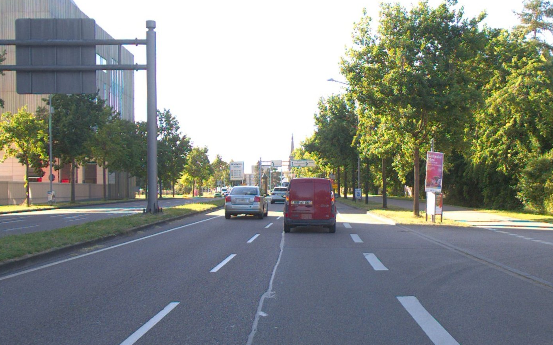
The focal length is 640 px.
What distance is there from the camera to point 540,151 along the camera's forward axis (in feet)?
122

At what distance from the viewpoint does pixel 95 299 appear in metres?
8.60

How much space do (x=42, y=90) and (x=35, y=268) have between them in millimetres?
17293

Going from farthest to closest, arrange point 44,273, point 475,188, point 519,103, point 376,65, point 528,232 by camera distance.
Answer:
point 475,188
point 519,103
point 376,65
point 528,232
point 44,273

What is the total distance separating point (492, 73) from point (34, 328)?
4312 centimetres

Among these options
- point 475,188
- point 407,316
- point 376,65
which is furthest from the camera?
point 475,188

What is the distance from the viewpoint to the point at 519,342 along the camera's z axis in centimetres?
623

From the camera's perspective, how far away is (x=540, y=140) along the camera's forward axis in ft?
126

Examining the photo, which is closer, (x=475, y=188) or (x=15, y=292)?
(x=15, y=292)

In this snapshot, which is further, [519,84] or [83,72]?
[519,84]

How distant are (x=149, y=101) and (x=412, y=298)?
65.4 ft

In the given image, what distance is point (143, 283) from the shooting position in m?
10.0

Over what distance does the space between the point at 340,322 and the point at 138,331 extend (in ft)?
7.20

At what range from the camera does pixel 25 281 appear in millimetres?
10191

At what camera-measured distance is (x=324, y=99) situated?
260ft

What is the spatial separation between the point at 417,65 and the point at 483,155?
41.9 feet

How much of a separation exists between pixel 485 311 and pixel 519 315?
16.6 inches

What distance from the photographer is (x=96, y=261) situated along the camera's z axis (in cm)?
1312

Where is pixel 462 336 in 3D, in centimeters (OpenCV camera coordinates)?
(193, 163, 646)

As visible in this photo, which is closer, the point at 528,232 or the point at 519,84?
the point at 528,232

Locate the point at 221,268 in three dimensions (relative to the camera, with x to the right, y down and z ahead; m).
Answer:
(-1.02, 1.71, 11.82)

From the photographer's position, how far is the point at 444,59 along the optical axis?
27471 mm

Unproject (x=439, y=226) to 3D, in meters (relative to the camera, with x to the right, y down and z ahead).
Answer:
(6.17, 1.95, 23.74)
